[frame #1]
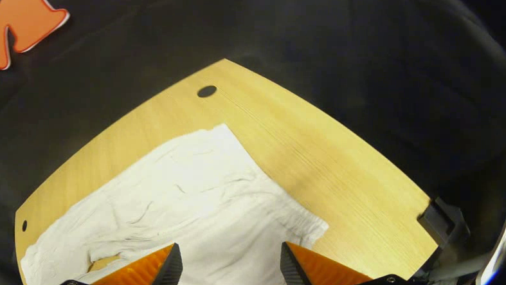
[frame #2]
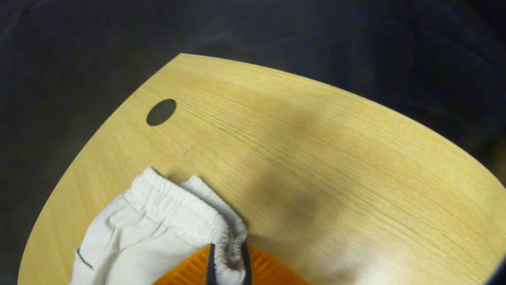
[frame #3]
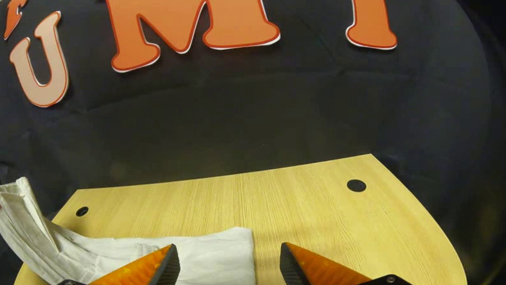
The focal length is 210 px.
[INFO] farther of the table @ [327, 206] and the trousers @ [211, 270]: table
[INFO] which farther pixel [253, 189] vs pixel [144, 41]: pixel [253, 189]
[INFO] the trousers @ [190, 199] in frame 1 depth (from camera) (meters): 0.320
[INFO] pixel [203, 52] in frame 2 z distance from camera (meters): 0.476
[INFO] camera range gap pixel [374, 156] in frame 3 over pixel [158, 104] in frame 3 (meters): 0.181
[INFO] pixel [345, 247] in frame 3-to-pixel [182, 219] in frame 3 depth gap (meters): 0.132
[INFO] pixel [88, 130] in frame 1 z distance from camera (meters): 0.482
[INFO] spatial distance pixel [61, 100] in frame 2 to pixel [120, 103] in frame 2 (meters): 0.143
